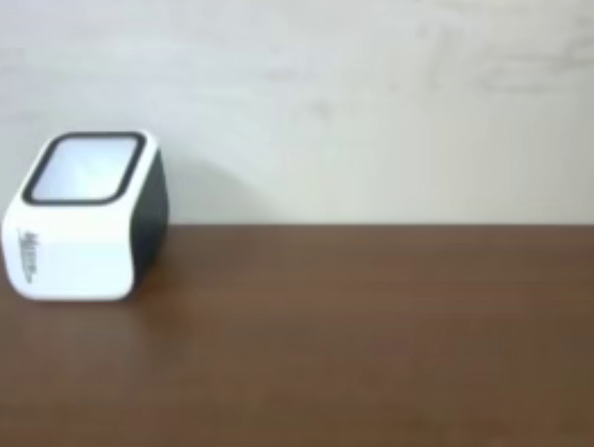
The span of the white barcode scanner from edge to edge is 11.2 centimetres.
